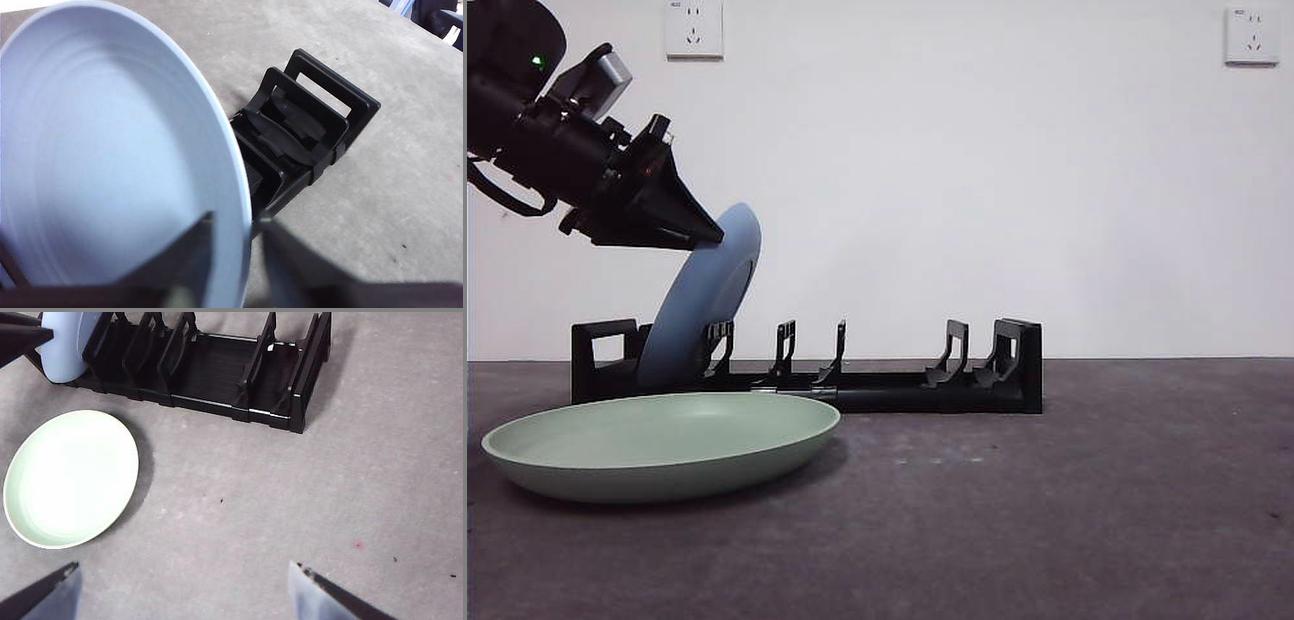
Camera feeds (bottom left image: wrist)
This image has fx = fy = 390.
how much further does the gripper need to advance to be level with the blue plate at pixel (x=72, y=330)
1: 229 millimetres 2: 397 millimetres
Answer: 2
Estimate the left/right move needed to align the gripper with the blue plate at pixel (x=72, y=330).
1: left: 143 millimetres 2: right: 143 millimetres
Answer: 1
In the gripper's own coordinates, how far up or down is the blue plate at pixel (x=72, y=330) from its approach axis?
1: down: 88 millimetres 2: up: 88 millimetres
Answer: 2
